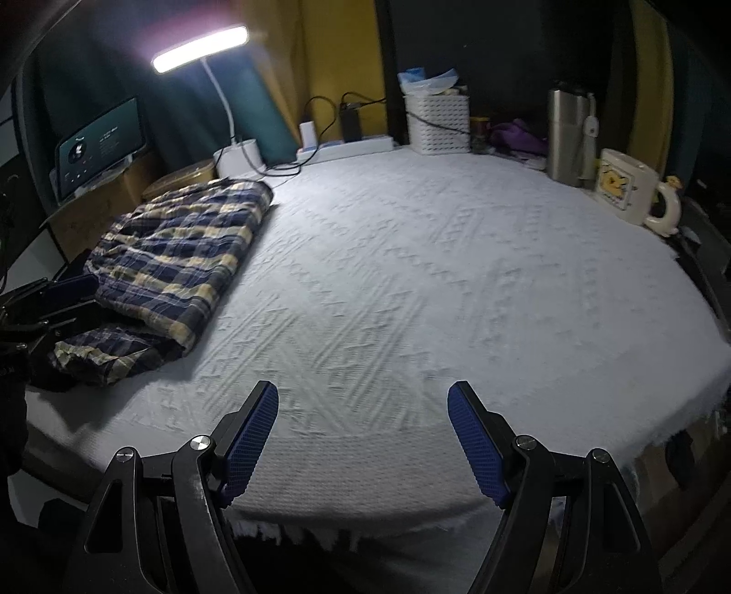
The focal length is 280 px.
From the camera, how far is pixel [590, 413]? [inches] 4.4 in
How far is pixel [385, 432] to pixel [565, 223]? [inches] 11.5 in
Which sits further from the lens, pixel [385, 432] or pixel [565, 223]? pixel [565, 223]
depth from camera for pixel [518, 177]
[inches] 13.3 in
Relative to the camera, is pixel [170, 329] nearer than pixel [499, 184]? yes
